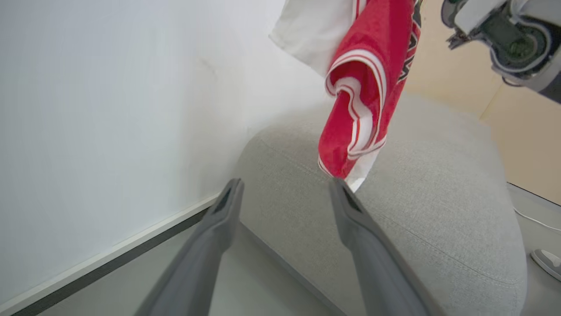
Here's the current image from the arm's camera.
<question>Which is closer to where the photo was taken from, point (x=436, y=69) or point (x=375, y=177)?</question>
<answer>Point (x=375, y=177) is nearer the lens.</answer>
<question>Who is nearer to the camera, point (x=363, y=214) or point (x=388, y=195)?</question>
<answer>Point (x=363, y=214) is closer.</answer>
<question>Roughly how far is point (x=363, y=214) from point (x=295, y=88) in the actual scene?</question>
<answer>approx 28.1 inches</answer>
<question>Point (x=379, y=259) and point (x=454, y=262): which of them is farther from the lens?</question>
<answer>Point (x=454, y=262).</answer>
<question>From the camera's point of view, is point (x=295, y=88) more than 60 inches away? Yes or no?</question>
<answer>no</answer>
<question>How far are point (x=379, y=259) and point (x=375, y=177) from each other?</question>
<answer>Roughly 13.7 inches.</answer>
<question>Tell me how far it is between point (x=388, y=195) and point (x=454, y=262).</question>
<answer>Roughly 5.0 inches in a straight line.</answer>
